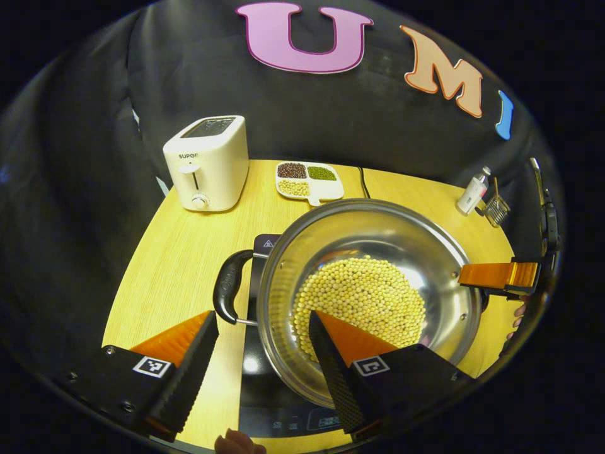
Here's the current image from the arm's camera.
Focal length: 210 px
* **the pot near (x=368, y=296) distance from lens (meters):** 0.23
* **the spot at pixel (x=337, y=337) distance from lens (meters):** 0.11
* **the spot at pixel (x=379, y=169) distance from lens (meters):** 0.58
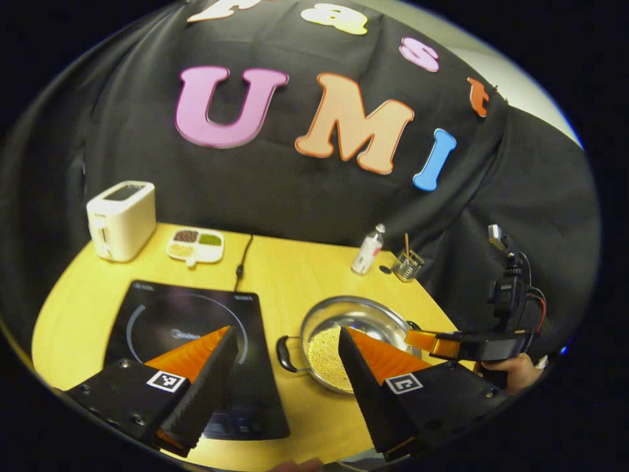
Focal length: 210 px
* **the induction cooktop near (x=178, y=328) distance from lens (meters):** 0.25
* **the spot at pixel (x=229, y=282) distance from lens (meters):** 0.45
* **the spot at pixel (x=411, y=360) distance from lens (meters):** 0.09
